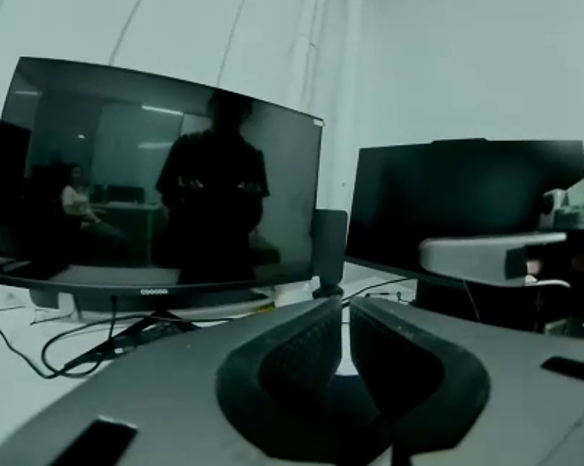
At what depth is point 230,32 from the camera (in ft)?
1.668

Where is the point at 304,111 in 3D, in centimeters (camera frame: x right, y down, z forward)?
(2.8, -37.6, 61.5)

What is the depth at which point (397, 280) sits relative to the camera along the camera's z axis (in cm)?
67.7

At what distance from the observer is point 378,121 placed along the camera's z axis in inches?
30.05

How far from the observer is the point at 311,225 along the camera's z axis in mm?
476

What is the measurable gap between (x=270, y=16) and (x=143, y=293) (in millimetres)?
859

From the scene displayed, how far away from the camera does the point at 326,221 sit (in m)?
0.622

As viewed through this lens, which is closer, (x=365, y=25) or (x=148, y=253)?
(x=148, y=253)

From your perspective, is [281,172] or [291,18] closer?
[281,172]

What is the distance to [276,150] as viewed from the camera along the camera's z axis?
1.344ft

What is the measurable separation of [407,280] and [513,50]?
85.3 centimetres

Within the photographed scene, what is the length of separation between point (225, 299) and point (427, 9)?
1.289m

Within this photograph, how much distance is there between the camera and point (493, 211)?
12.30 inches

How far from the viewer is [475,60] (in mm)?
423

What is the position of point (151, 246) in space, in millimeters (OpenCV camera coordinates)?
(-231, 27, 350)

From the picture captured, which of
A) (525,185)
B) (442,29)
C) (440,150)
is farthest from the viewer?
(442,29)

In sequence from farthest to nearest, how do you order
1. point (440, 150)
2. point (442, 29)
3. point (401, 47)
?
point (401, 47)
point (442, 29)
point (440, 150)

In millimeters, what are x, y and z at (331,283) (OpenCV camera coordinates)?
(118, 158, 666)

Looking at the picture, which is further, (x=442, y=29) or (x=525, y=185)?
(x=442, y=29)

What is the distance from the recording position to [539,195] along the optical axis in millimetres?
240

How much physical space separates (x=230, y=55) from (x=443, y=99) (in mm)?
720

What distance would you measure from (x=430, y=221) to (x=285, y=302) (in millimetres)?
369

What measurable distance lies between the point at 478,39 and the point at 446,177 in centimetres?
61.1
